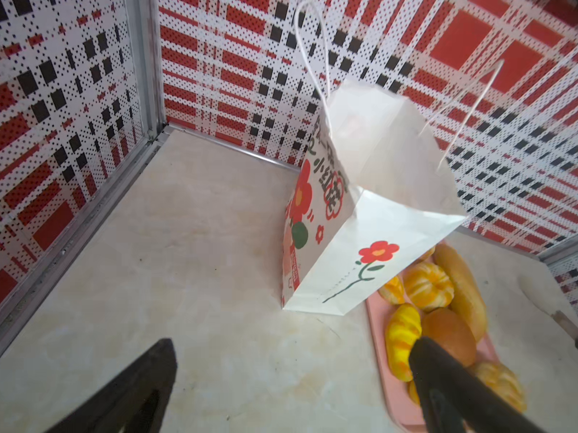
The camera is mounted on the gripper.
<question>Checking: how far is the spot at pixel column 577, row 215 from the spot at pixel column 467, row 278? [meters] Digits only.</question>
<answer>0.468</answer>
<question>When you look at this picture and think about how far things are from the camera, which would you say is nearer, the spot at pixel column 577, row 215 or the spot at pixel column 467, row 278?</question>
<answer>spot at pixel column 467, row 278</answer>
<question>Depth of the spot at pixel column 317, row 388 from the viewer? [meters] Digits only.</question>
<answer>0.345</answer>
